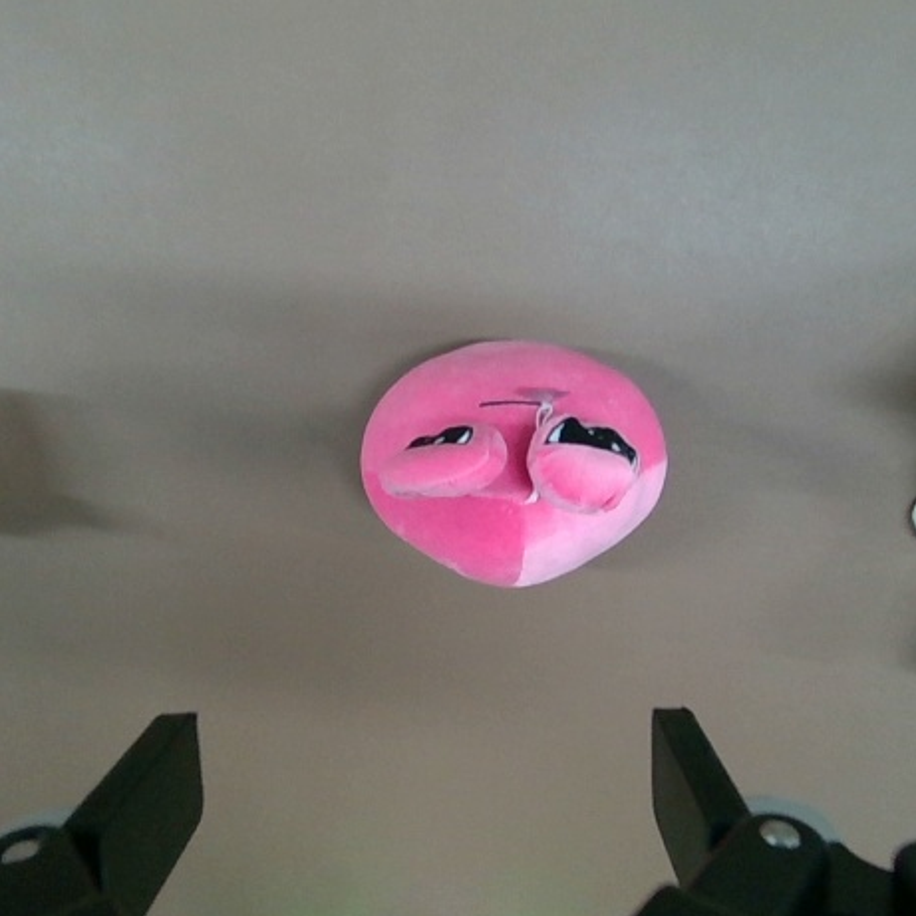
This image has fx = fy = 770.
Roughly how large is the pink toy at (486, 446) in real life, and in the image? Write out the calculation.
True size ≈ 17.4 cm
Opposite edges: (386, 396), (638, 522)
Apparent size = √((638 − 386)² + (522 − 396)²) = 282 px
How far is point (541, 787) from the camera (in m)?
0.62
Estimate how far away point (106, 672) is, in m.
0.64
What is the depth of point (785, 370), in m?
0.52
